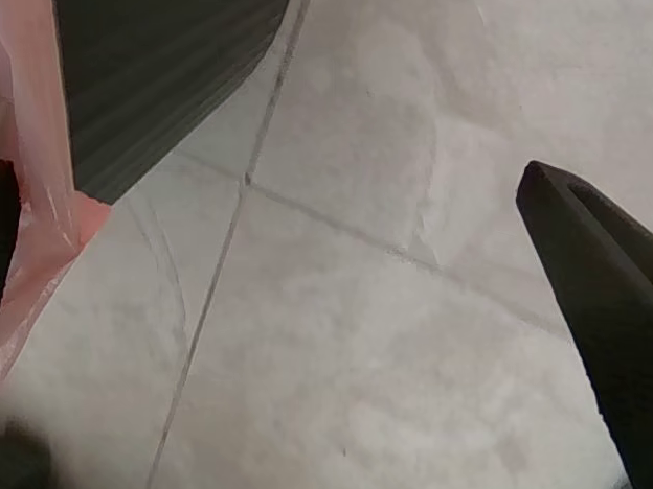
Question: depth of the point at x=5, y=417
In cm, please.
Answer: about 52.2 centimeters

Question: How far is the point at x=418, y=439 from the point at x=234, y=446, in cm?
Answer: about 12.5 centimeters

Question: Need to know the nearer one: the point at x=637, y=175 or the point at x=234, y=446.
Answer: the point at x=637, y=175

Question: The point at x=483, y=47 closer than 20 centimeters to the lens? (yes/no)
Answer: no

